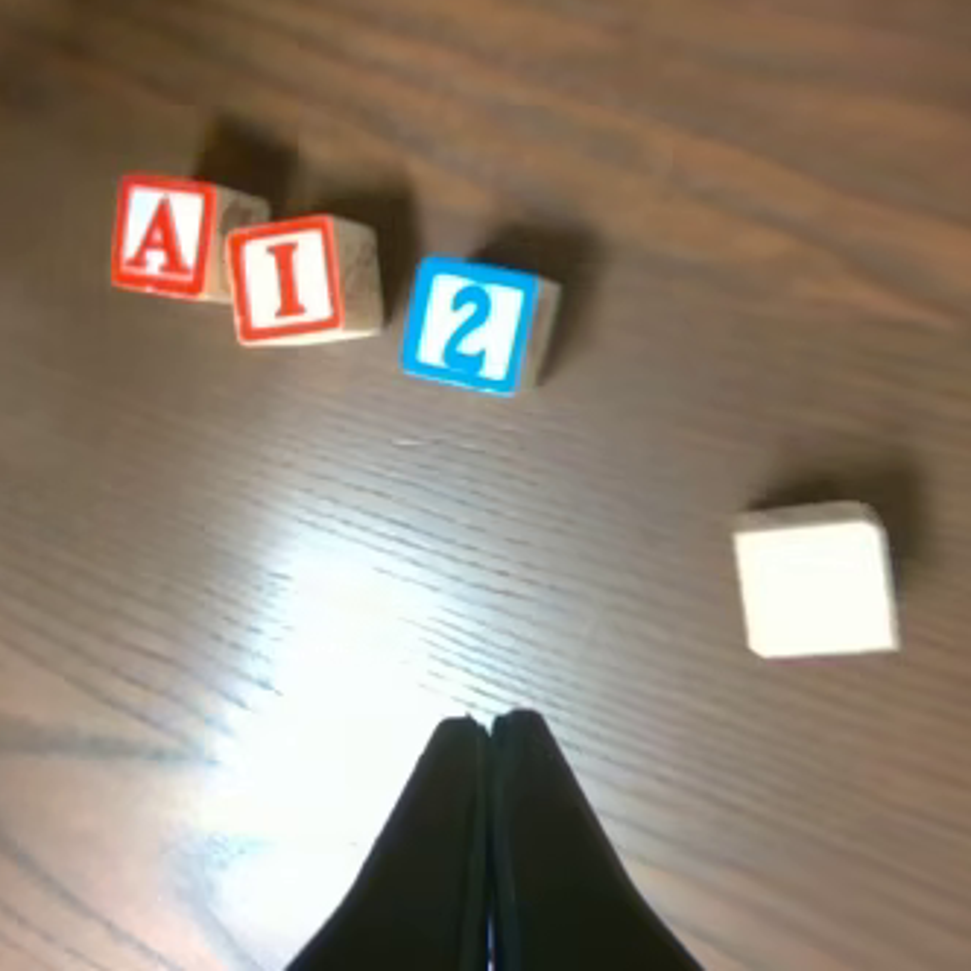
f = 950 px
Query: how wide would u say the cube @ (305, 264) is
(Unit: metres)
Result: 0.038 m
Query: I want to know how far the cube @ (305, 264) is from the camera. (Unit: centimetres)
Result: 24.0 cm
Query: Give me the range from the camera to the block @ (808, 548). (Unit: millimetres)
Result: 214 mm
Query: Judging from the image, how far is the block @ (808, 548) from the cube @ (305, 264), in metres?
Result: 0.139 m
